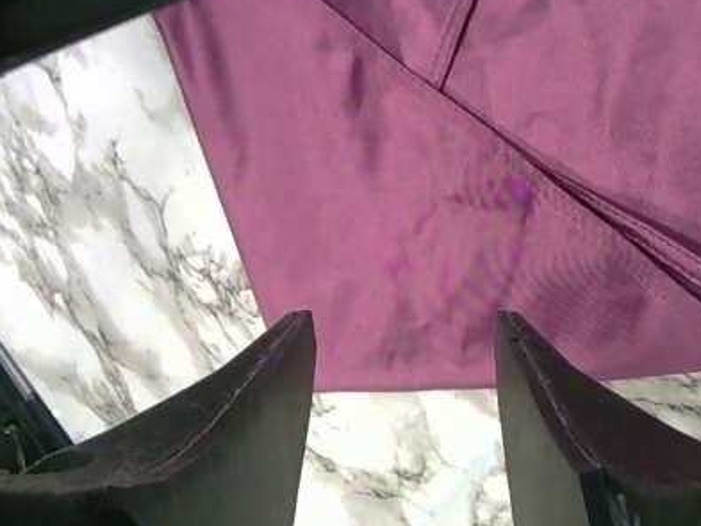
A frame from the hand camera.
In this image, the depth of the spot at column 270, row 223 is roughly 0.319 metres.
Along the camera's viewing axis, the spot at column 434, row 469 is 0.291 metres out.
Ranking the spot at column 682, row 352 and the spot at column 193, row 264 by depth, the farther comes out as the spot at column 193, row 264.
Out of the spot at column 541, row 24 and the spot at column 346, row 173, the one further from the camera is the spot at column 346, row 173.
Between the spot at column 541, row 24 and the spot at column 498, row 159, the distance is 0.048 metres.
The distance from the spot at column 270, row 223 to the spot at column 193, row 264 is 0.075 metres.
The image puts the spot at column 498, row 159 at a depth of 0.242 metres.
